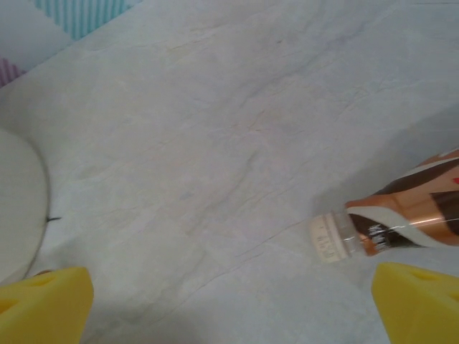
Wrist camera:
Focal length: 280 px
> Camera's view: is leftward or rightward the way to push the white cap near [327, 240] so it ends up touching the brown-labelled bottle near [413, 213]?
rightward
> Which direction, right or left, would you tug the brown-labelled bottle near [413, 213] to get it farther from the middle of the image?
right
